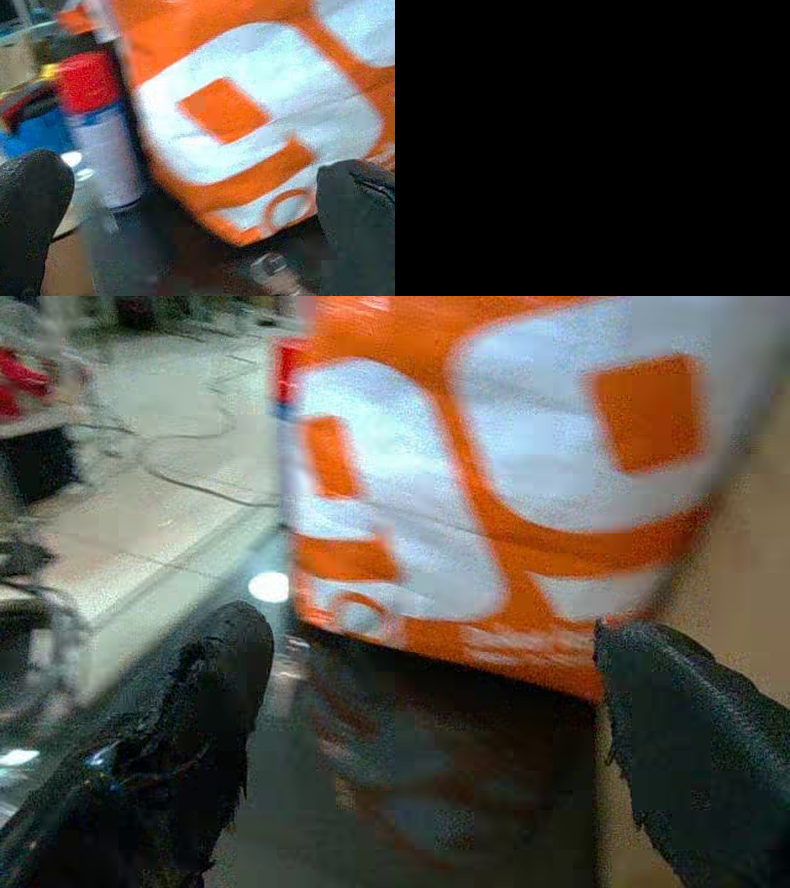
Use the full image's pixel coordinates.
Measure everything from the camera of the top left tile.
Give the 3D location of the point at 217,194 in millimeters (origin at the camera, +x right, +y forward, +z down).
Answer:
(18, 404, 46)

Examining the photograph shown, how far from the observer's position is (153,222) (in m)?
0.497

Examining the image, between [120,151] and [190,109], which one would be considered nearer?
[190,109]

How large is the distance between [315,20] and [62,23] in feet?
0.960

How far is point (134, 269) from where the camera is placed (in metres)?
0.442

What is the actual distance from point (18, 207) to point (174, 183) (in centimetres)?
35.7

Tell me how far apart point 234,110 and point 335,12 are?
11.5 centimetres

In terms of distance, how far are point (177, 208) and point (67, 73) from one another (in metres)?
0.208

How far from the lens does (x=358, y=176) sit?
87 mm

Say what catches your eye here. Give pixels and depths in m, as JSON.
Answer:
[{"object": "keys", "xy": [280, 274], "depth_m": 0.396}, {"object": "red-capped spray can", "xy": [98, 130], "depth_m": 0.456}]

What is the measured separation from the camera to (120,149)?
48.0 cm

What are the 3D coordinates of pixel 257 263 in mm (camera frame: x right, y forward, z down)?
(58, 412, 114)

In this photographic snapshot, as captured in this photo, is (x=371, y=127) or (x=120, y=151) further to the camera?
(x=120, y=151)

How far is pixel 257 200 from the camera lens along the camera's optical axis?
406 millimetres

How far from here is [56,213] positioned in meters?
0.092

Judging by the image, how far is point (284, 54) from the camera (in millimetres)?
353

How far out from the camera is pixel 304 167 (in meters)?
0.403

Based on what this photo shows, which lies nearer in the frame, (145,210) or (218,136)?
(218,136)
